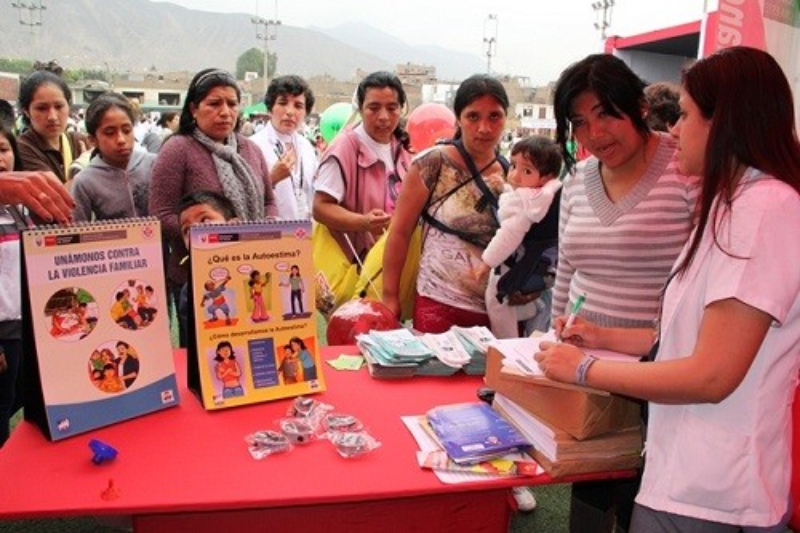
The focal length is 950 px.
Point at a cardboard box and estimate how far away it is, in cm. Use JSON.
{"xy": [562, 400], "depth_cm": 190.9}
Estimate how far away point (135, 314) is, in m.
2.04
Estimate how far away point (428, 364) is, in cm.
232.7
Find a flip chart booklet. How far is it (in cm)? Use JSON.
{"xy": [95, 325], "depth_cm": 198.1}
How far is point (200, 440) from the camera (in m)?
1.96
